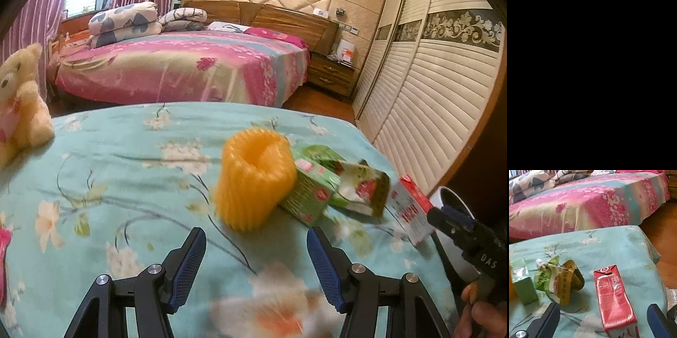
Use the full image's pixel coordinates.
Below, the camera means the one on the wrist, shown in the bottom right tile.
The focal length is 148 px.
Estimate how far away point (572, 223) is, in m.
0.666
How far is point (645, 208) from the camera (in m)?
1.134
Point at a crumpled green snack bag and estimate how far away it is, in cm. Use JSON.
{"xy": [557, 279], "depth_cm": 19.7}
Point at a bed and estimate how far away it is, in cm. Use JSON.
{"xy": [580, 203], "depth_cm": 65.3}
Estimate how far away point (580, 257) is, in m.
0.293
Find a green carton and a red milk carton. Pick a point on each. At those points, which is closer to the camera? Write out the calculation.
Green carton: pixel (525, 290), depth ≈ 20.7 cm
Red milk carton: pixel (616, 303), depth ≈ 14.2 cm
Compare the depths: 14.2 < 20.7
Answer: red milk carton
